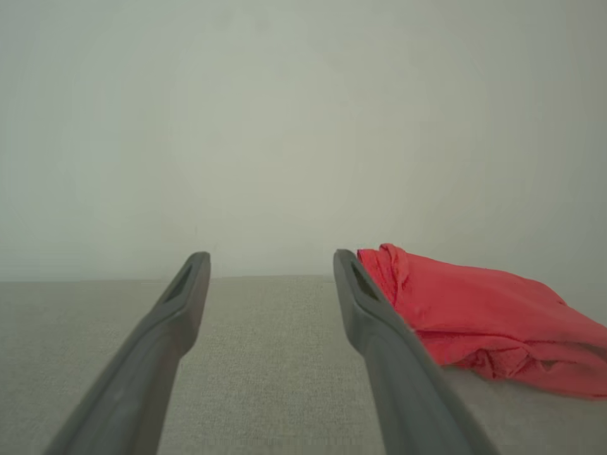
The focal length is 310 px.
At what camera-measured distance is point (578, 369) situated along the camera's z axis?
0.854 ft

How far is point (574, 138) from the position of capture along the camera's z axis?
0.571 m

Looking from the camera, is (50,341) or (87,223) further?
(87,223)

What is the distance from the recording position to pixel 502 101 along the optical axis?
0.554m

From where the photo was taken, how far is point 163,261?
622mm

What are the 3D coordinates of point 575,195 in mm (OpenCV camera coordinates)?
(499, -58, 599)

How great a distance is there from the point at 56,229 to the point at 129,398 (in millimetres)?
719

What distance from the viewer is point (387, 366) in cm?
7.0

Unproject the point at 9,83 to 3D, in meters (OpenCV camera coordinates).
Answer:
(-0.525, -0.260, 0.520)

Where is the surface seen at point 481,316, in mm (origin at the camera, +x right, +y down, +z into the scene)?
(152, 77, 270)

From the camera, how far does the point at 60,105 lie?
534 millimetres

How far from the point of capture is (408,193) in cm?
59.4

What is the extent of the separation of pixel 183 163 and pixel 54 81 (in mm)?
259

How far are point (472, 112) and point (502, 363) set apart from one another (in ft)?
1.460

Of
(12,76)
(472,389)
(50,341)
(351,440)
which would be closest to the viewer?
(351,440)

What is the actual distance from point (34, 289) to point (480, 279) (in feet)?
1.977

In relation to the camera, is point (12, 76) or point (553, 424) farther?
point (12, 76)

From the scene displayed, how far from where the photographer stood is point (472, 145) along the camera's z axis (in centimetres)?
57.3

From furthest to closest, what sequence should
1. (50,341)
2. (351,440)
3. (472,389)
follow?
1. (50,341)
2. (472,389)
3. (351,440)

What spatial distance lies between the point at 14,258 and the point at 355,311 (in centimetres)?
82.6

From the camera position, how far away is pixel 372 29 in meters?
0.521

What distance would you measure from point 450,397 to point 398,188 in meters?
0.559

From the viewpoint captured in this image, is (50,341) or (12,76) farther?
(12,76)
